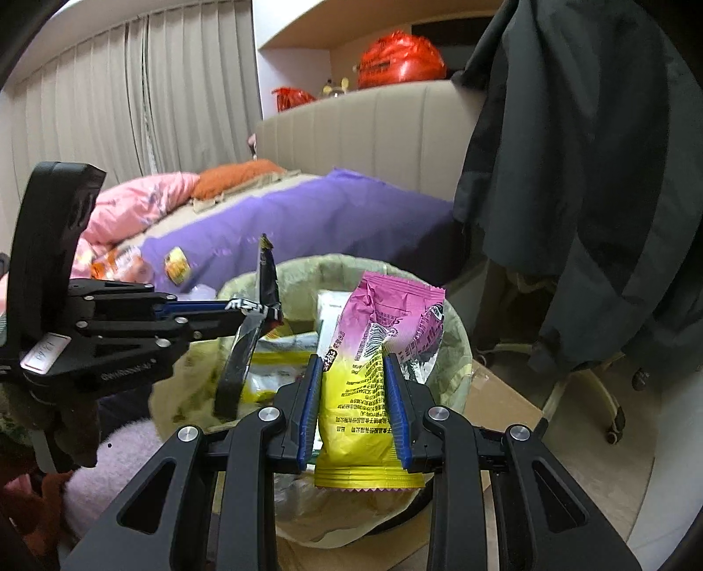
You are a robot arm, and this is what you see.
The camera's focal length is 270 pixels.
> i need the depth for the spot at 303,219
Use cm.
About 56.7 centimetres from the camera.
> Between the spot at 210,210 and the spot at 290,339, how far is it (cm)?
79.7 centimetres or so.
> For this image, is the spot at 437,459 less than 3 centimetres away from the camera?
no
